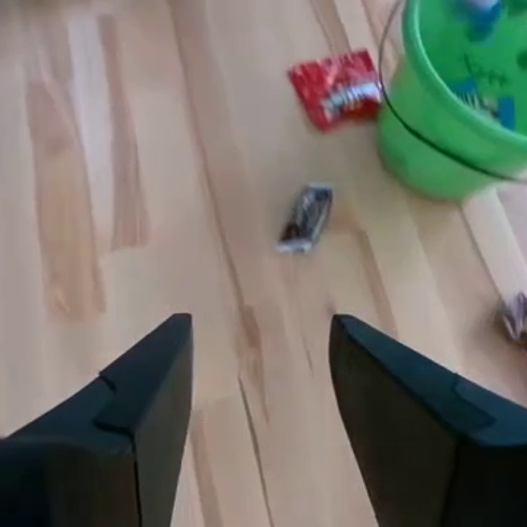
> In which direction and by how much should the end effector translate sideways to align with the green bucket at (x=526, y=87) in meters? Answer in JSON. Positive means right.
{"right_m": 0.234}
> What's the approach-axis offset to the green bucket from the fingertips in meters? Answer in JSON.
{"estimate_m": 0.321}
